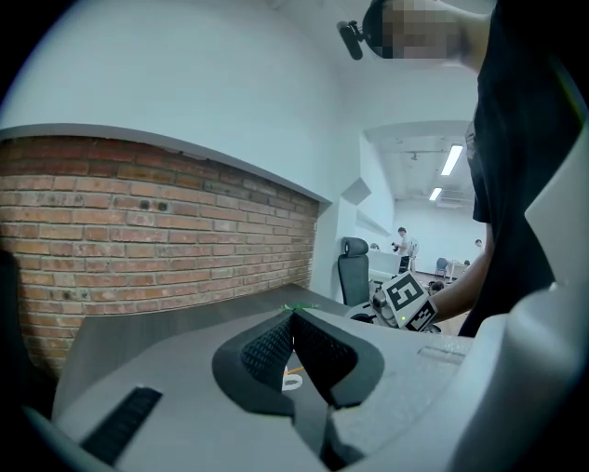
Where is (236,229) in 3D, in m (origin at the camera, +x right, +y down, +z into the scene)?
(-0.294, -0.033, 0.686)

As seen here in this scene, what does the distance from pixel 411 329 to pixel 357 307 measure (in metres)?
0.11

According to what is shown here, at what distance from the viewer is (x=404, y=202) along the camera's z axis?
4.26m

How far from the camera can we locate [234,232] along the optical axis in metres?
0.68

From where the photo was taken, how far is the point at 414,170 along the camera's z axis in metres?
2.78

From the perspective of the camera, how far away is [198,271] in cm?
55.9

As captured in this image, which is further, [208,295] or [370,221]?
[370,221]

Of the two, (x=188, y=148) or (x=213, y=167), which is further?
(x=213, y=167)

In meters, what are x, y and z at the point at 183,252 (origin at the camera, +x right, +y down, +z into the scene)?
(-0.471, 0.071, 0.507)

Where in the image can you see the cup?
(291, 382)

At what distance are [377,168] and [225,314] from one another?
315.2cm

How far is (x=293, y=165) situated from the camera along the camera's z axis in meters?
0.75

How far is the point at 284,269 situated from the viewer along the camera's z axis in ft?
3.19

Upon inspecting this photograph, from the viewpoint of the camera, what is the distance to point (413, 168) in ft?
8.94

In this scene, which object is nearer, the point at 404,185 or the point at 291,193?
the point at 291,193

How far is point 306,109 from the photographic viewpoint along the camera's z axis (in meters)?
0.77

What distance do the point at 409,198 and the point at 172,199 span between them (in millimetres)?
5905

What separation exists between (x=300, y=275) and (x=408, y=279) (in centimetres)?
96.7
